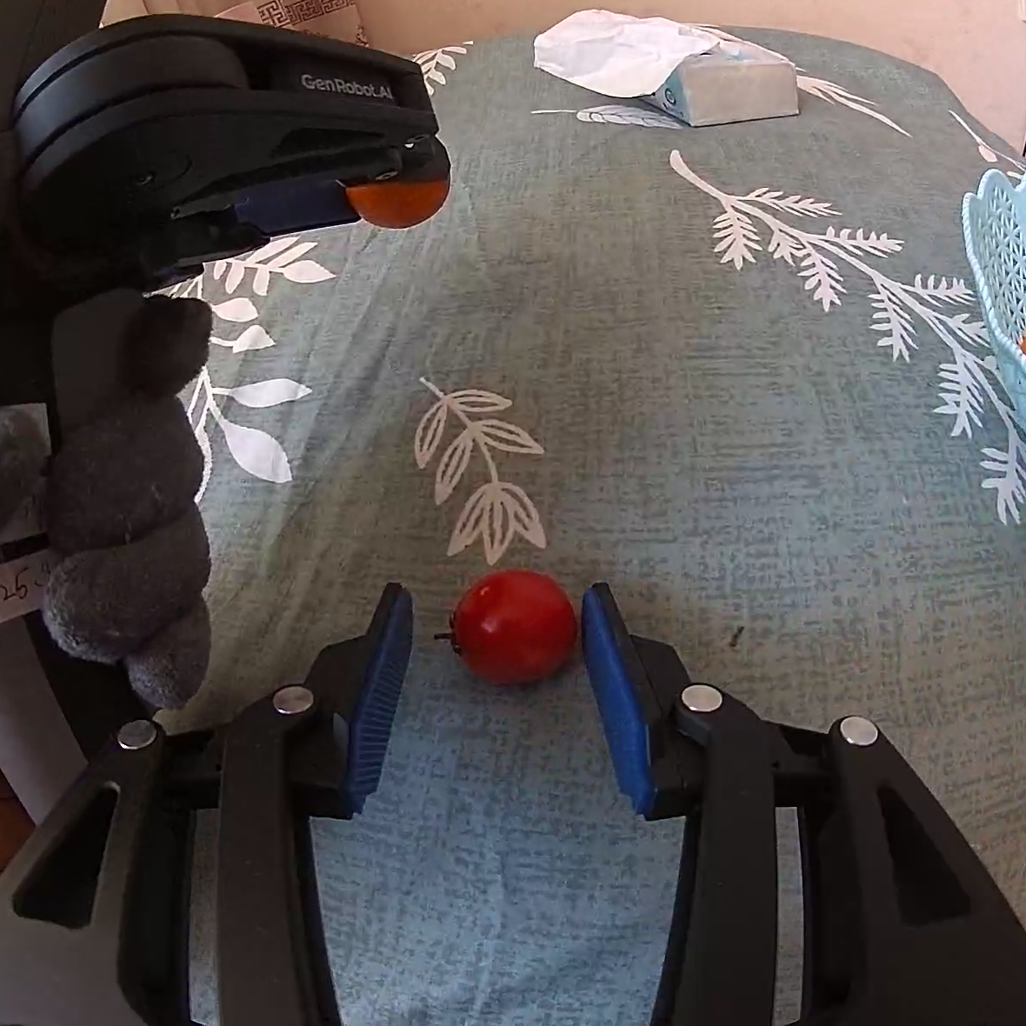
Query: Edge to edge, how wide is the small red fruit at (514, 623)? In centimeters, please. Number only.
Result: 2.7
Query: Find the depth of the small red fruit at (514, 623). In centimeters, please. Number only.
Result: 11.0
